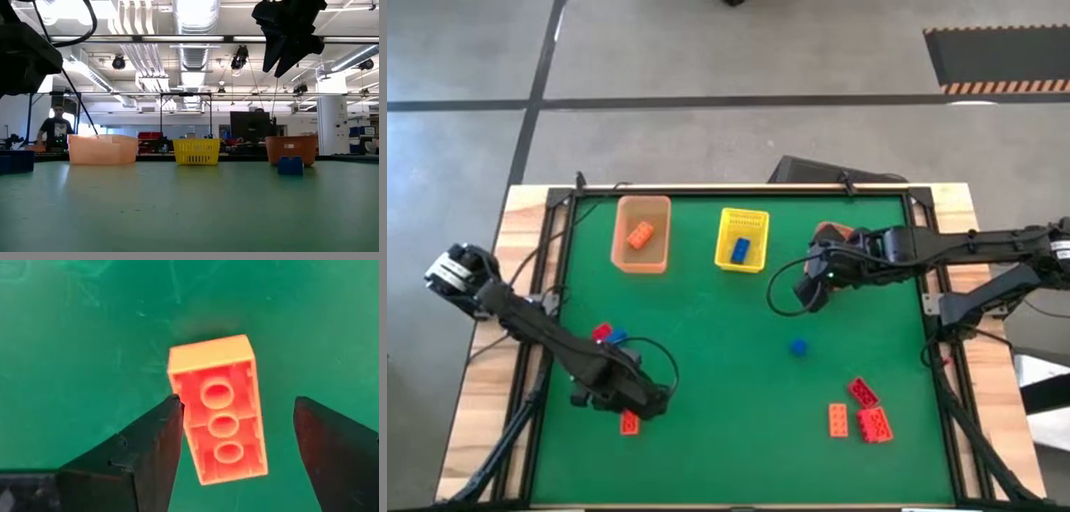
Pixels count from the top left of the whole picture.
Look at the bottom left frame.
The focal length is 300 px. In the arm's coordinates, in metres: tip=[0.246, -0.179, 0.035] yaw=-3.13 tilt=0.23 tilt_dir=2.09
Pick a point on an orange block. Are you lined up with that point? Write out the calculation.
Orange block: at (217, 408)
Spot straight below the gripper: (235, 393)
Offset right in the image ≈ -0.007 m
Offset up in the image ≈ -0.005 m
Image right, in the arm's axes = (cos(yaw), sin(yaw)) = (cos(-3.13), sin(-3.13)) = (-1.000, -0.012)
Image up, in the arm's axes = (-sin(yaw), cos(yaw)) = (0.012, -1.000)
Move = offset right × image right + offset up × image up = -0.007 × (-1.000, -0.012) + (-0.005) × (0.012, -1.000) = (0.007, 0.005) m
Target = tip + move = (0.246, -0.179) + (0.007, 0.005) = (0.253, -0.174) m
Distance to move = √(0.007² + 0.005²) = 0.009 m
Lined up (within 0.02 m)? 0.009 < 0.02, so yes
